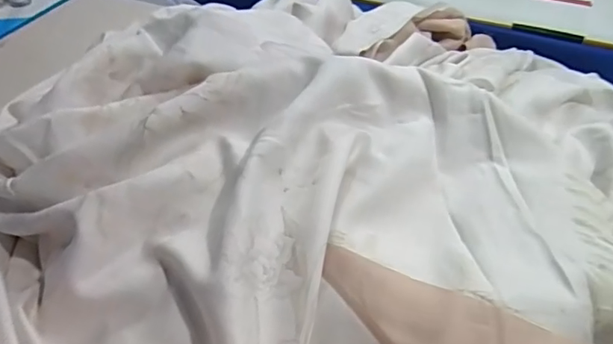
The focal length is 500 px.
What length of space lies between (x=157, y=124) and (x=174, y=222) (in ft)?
0.249

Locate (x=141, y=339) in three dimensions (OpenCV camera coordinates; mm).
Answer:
(-103, 104, 319)

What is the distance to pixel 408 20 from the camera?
1.736ft

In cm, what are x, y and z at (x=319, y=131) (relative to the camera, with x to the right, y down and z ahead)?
(1.1, -3.2, 39.1)

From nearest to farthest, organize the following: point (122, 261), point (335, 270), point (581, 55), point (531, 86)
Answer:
1. point (335, 270)
2. point (122, 261)
3. point (531, 86)
4. point (581, 55)

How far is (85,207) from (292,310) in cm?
15.5

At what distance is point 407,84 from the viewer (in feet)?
1.393

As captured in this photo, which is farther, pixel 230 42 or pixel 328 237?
pixel 230 42

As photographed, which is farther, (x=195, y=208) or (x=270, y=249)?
(x=195, y=208)

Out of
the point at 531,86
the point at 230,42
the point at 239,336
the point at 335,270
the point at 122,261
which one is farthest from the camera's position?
the point at 531,86

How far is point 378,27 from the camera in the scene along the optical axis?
0.517 meters

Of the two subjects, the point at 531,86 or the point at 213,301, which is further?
the point at 531,86

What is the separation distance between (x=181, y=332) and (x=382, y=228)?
0.482 feet

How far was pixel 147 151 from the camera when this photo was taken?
38.3 centimetres

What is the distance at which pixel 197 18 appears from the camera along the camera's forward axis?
1.476 ft

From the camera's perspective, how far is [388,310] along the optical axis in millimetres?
298

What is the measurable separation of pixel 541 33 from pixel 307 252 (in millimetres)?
538

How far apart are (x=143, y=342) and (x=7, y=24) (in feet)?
2.000

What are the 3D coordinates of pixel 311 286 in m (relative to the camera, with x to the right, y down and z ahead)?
(0.003, 0.070, 0.310)

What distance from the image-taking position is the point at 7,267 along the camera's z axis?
0.382 meters

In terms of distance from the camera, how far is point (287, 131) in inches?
14.31

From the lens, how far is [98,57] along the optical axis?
426 millimetres

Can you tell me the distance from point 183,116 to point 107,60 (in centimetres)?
10.4
